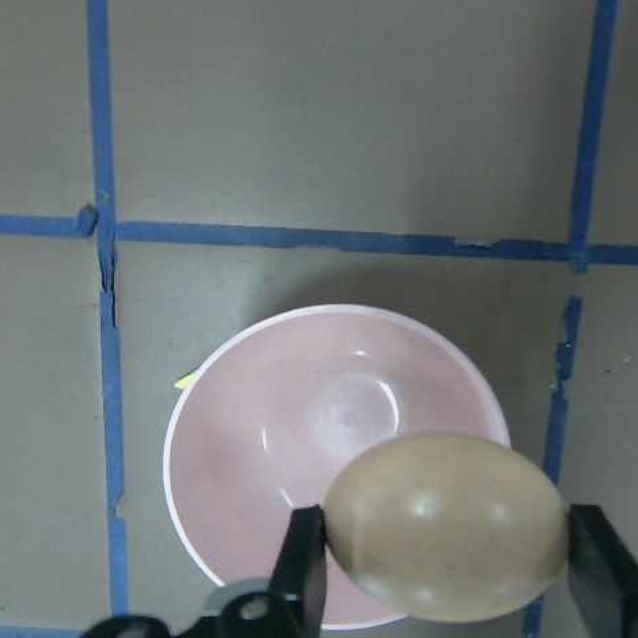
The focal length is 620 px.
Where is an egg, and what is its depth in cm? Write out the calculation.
Pixel: (448, 524)
Edges: (326, 527), (567, 527)
Apparent size = 567 - 326 = 241 px
Real size ≈ 5.6 cm
Distance from the camera = focal length × real size / apparent size = 620 × 5.6 / 241 = 14.4 cm
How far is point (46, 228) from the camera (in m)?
0.310
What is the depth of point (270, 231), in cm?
31.1
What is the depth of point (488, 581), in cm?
13.4
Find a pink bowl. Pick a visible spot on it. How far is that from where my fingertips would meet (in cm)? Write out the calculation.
Where the fingertips would meet: pixel (444, 541), depth ≈ 16.0 cm
Pink bowl: pixel (316, 384), depth ≈ 32.0 cm
Forward = object depth - fingertip depth = 32.0 - 16.0 = 16.0 cm
Right of the fingertips ≈ -5.3 cm
Down from the fingertips ≈ -2.4 cm
Total distance = √(forward² + right² + down²) = √(16.0² + (-5.3)² + (-2.4)²) = 17.0 cm
